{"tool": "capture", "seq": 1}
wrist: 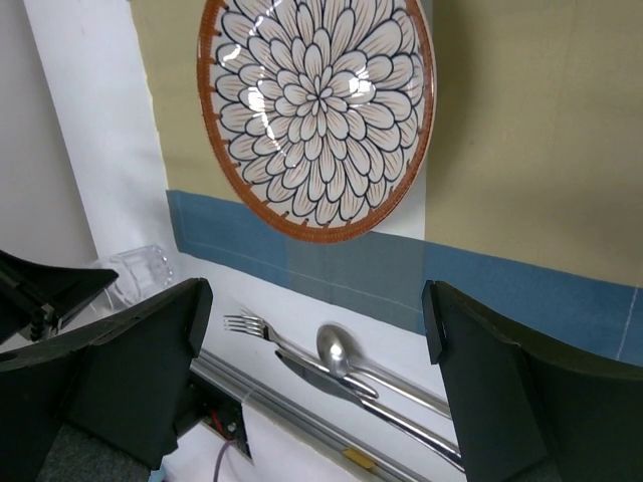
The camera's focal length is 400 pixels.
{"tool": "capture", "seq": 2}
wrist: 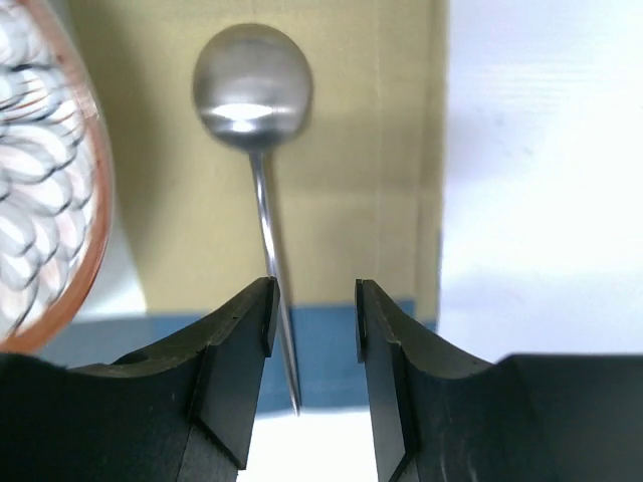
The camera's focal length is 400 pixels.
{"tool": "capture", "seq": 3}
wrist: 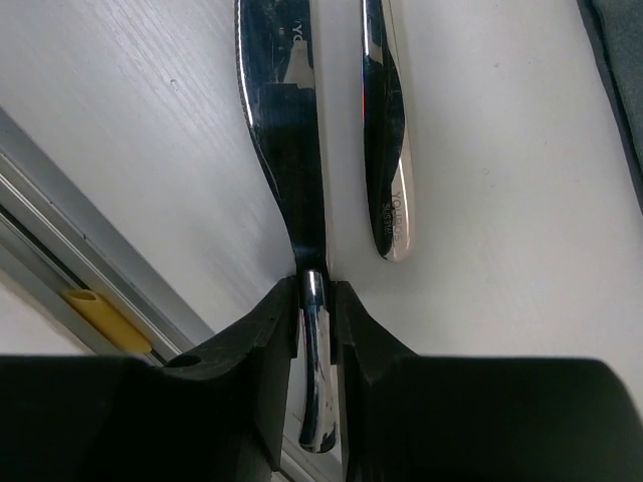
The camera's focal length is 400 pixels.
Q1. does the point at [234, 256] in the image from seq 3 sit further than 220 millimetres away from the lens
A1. No.

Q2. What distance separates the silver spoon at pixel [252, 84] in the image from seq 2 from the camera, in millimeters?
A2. 164 millimetres.

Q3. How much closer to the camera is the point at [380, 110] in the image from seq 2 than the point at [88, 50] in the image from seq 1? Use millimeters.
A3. 302 millimetres.

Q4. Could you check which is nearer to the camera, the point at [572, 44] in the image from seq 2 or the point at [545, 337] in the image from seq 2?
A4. The point at [572, 44] in the image from seq 2.

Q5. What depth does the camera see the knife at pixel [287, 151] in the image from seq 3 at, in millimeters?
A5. 117 millimetres.

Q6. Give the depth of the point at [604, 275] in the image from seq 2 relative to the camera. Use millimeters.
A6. 221 millimetres.

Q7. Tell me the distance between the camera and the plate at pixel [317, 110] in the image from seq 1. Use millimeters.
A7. 292 millimetres.

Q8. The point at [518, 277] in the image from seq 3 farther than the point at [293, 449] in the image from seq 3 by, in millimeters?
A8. 60 millimetres.

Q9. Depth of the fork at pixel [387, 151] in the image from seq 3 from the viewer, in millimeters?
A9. 121 millimetres.

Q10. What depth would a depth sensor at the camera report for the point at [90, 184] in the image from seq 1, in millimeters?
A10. 611 millimetres.

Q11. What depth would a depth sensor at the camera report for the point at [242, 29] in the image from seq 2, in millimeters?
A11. 159 millimetres.

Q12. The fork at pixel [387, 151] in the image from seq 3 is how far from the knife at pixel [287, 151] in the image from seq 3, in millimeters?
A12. 31 millimetres.

